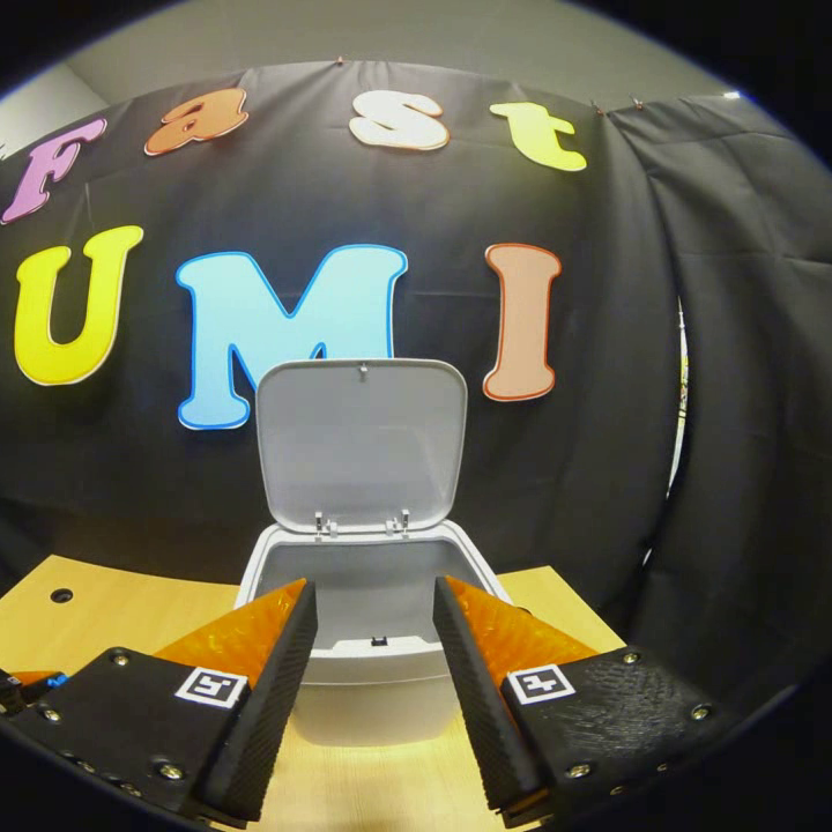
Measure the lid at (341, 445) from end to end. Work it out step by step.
Real span ≈ 18.8 cm
Endpoints: (259, 445), (461, 445)
Apparent span = 461 - 259 = 202 px
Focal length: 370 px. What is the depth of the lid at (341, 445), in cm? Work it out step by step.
Depth = focal length * real span / apparent span = 370 * 18.8 / 202 = 34.4 cm
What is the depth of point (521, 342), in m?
0.550
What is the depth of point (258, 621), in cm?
10.4
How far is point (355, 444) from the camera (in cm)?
33.6
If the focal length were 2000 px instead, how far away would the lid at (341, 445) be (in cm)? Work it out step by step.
Depth = focal length * real span / apparent span = 2000 * 18.8 / 202 = 186.1 cm
